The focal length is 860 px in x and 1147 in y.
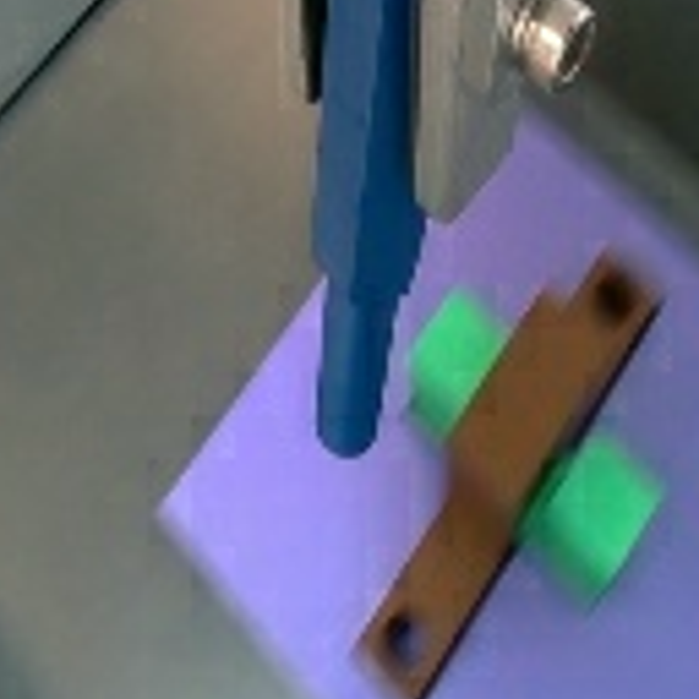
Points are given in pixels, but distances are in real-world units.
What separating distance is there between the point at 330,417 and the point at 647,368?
0.779 feet

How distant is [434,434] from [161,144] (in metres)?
0.229

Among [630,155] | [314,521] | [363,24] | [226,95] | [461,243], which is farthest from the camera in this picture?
[226,95]

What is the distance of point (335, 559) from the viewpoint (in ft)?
1.241

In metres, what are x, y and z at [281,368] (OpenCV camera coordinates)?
(-0.032, 0.006, 0.405)

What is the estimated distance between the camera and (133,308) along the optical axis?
1.577 feet

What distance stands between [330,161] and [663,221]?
35.7 centimetres

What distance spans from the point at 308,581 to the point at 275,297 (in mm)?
140

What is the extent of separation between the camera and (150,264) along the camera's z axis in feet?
1.599

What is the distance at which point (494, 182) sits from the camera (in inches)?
16.58

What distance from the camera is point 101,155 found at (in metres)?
0.511

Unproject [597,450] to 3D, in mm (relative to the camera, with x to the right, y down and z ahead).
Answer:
(94, 28, 325)

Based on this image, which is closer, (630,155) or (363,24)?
(363,24)

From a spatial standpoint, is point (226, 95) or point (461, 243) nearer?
point (461, 243)

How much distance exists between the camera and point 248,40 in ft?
1.717

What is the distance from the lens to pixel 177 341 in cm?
47.3

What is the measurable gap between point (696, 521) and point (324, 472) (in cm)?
16.2

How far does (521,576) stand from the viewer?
36.9 cm

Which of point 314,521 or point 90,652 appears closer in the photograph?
point 314,521

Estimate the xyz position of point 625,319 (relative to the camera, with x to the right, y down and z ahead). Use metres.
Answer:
(0.127, -0.011, 0.394)

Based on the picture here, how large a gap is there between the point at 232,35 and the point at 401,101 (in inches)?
16.25

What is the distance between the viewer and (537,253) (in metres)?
0.408

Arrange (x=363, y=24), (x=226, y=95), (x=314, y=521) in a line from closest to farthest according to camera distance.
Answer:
(x=363, y=24) → (x=314, y=521) → (x=226, y=95)
